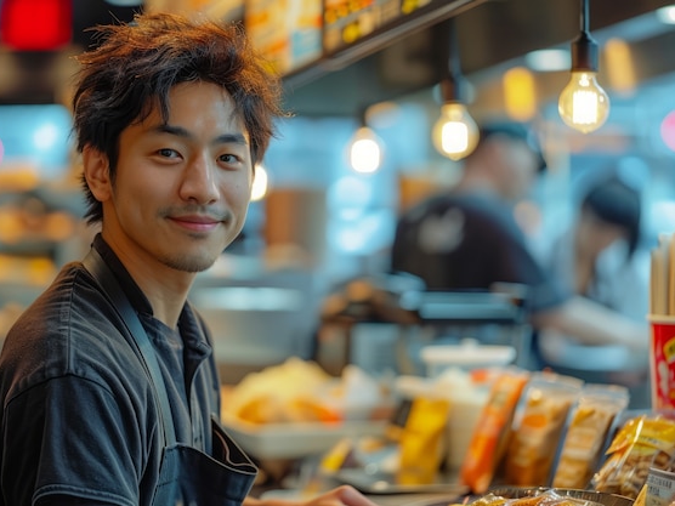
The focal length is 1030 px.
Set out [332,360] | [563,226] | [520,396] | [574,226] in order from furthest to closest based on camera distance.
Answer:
[563,226], [574,226], [332,360], [520,396]

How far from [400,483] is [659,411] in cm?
110

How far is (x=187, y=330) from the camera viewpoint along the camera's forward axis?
2.15 metres

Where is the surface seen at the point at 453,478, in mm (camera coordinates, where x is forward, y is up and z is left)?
(2872, -629, -323)

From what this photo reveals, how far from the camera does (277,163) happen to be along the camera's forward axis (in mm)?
11313

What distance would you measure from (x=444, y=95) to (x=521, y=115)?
4.08m

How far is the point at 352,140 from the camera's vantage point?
4056 millimetres

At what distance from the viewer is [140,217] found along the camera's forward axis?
1.90 metres

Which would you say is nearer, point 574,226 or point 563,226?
point 574,226

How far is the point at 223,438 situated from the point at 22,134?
11.2 meters

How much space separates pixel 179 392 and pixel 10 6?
5387 mm

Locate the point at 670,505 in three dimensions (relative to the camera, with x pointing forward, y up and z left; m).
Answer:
(1.43, -0.35, -0.46)

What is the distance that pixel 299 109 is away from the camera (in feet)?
14.4

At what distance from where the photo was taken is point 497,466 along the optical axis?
2.51 meters

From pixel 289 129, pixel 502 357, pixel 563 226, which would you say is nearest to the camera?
pixel 502 357

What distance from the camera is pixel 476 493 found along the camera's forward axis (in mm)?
2528

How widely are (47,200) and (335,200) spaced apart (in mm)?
3036

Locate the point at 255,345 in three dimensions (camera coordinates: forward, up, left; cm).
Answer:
(540, -48, 43)

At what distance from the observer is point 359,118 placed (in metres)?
4.12

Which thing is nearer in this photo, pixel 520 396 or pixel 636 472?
pixel 636 472

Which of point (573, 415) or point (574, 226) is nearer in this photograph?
point (573, 415)

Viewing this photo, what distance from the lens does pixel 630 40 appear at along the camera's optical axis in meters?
3.72

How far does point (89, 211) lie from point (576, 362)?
12.7 feet
